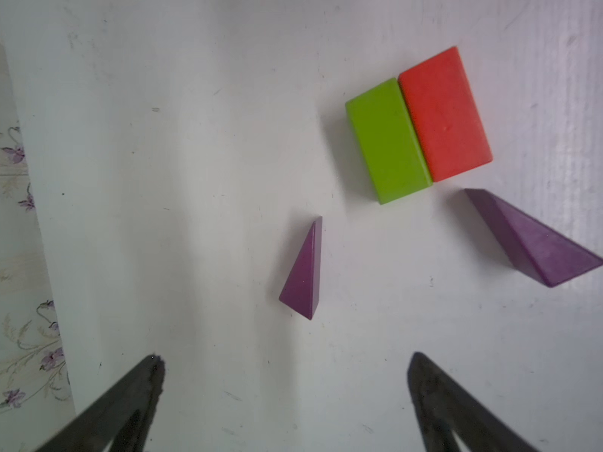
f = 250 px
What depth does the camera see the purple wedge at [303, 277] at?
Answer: 17.1 cm
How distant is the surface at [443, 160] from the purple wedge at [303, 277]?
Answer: 10.5 cm
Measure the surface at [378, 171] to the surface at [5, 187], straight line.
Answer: 40.3 cm
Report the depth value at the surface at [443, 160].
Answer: 14.3 cm
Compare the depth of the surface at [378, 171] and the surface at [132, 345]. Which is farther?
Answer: The surface at [132, 345]
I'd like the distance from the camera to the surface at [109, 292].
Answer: 25.9 cm
